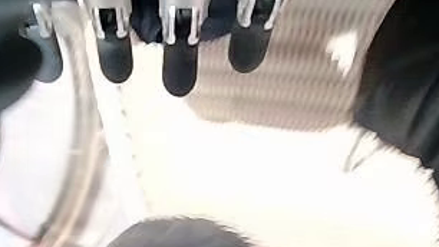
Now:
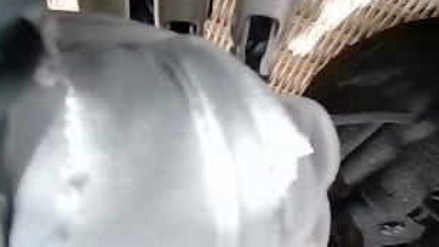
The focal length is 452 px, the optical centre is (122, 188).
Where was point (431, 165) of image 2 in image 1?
out of view
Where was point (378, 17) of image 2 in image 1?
out of view
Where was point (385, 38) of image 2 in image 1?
out of view
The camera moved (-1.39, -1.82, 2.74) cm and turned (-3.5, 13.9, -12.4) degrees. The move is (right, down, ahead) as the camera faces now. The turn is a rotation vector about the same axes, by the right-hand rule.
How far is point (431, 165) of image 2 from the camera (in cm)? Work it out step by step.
In image 1: out of view, so can't triangulate
Depth by eye ~ 22.5 cm
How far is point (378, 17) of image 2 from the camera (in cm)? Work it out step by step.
In image 1: out of view, so can't triangulate
Depth by eye ~ 26.4 cm
